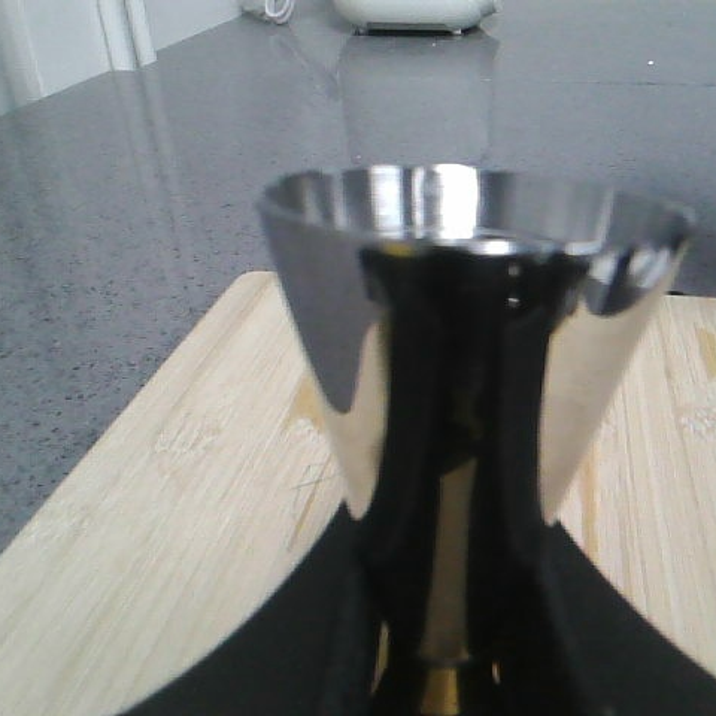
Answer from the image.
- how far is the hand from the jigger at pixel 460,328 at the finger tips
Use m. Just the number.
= 0.065
